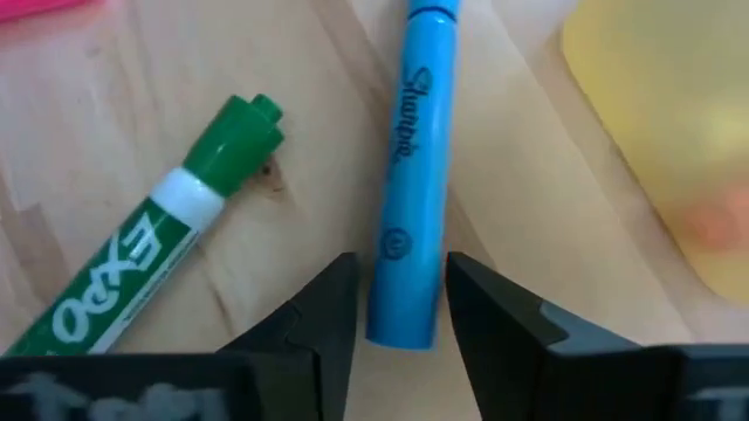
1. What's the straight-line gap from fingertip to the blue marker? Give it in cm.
Around 2.4 cm to the blue marker.
